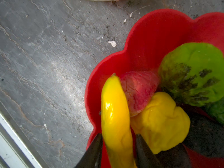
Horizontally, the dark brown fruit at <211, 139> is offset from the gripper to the right.
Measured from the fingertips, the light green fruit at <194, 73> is 93 millimetres away.
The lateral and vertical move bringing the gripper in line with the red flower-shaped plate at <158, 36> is 54 millimetres to the right and 84 millimetres up.
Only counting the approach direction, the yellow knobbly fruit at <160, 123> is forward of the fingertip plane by 6 millimetres.
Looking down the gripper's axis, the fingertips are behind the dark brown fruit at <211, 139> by 6 millimetres.
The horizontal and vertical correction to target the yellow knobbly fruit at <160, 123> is 43 millimetres to the right and 11 millimetres up.
